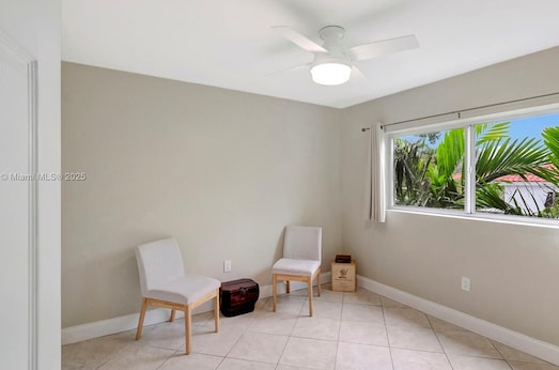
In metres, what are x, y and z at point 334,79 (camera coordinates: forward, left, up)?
(1.98, -0.36, 0.69)

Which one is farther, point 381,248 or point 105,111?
point 381,248

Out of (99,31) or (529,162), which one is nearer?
(99,31)

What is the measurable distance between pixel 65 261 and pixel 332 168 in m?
3.04

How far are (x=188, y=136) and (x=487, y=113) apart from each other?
2.79m

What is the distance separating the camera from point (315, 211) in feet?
13.1

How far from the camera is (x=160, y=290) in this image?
253cm

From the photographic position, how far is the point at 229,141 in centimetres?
335

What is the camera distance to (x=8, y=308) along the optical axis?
49cm

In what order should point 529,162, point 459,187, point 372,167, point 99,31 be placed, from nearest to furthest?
point 99,31
point 529,162
point 459,187
point 372,167

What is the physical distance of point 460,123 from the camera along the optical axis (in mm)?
2905

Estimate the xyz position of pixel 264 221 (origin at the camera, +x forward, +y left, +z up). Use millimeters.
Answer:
(3603, 170, -430)

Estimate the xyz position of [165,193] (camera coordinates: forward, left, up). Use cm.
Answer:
(302, 111, -8)

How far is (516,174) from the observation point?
2.58m

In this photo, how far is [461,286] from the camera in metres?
2.82

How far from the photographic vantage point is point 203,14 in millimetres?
1824

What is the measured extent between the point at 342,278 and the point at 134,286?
228 centimetres

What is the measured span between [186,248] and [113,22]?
2.03 metres

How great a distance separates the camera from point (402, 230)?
3372 mm

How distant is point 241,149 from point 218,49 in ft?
4.19

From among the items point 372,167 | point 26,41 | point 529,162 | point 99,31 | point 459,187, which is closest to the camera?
point 26,41

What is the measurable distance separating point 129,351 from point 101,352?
218 mm

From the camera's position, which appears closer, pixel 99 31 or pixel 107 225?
pixel 99 31
